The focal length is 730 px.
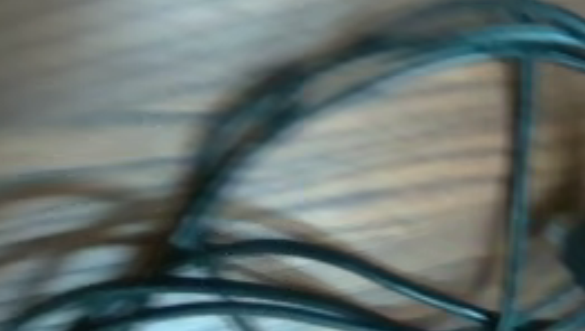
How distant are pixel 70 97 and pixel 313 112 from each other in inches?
2.59

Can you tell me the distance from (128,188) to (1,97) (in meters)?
0.04

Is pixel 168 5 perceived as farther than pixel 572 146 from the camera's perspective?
No

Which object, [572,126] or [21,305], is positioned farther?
[572,126]

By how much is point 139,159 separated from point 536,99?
123 millimetres

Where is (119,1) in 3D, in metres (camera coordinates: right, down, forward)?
(-0.043, -0.041, 0.183)

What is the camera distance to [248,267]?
217 mm

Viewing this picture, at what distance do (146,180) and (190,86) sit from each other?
0.03m

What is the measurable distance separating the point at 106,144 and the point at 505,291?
141 mm

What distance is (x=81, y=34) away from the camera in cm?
18.3

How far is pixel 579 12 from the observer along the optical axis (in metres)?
0.22

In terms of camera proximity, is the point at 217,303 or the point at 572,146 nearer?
the point at 217,303

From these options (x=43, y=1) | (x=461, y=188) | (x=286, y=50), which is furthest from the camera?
(x=461, y=188)

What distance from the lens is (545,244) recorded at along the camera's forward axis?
246 mm

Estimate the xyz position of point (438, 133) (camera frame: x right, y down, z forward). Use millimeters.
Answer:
(44, -10, 220)

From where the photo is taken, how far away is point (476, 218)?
0.771ft

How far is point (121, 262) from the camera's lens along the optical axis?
0.20m

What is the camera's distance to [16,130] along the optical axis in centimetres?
18.6

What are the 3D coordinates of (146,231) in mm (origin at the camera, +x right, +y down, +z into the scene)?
(-41, 19, 204)

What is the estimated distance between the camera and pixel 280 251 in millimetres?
216

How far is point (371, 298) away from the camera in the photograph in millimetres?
233

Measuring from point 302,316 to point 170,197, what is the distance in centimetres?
5.7

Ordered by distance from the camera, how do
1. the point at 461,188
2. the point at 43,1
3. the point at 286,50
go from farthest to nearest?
the point at 461,188 > the point at 286,50 > the point at 43,1
